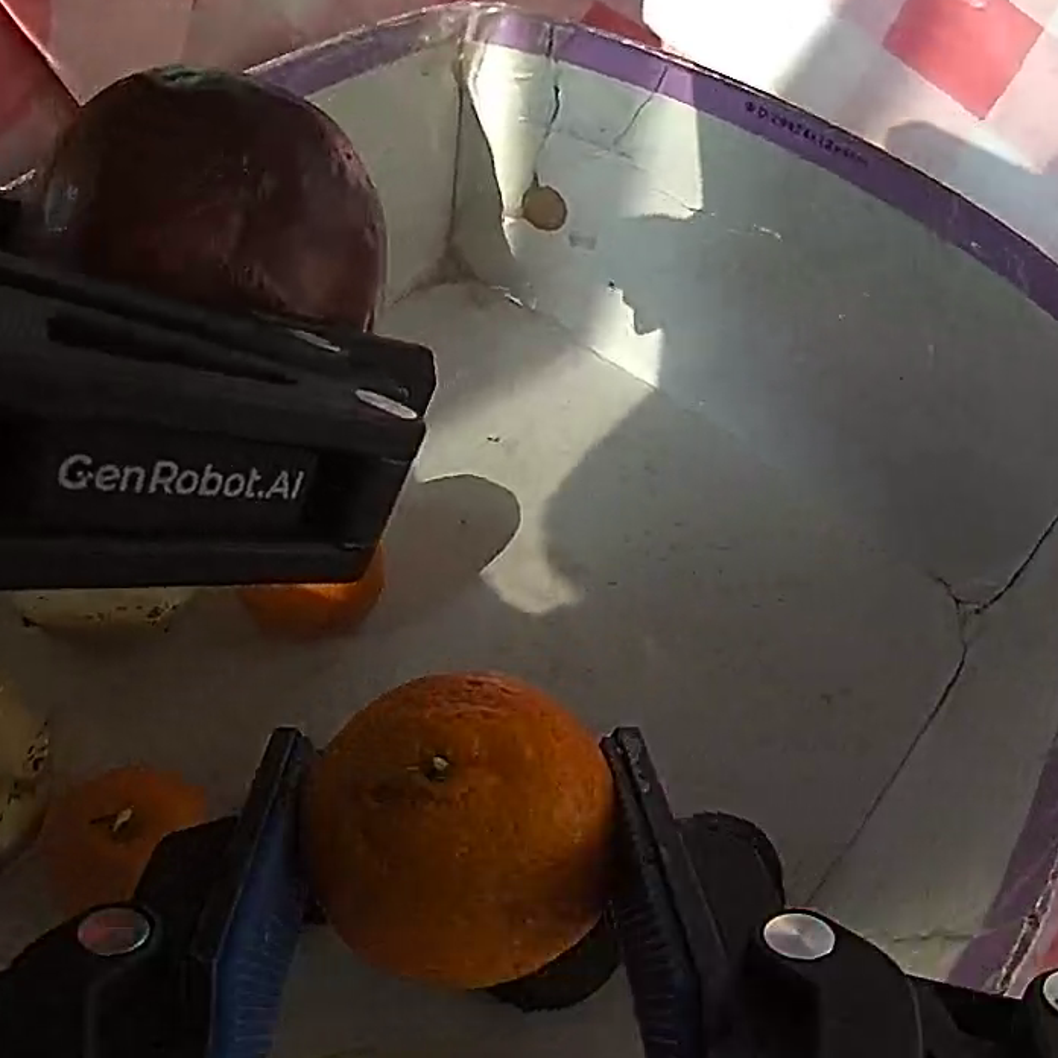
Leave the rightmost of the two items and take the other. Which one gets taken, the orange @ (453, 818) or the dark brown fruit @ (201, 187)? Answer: the dark brown fruit
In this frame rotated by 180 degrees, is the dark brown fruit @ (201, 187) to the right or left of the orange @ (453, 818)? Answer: right
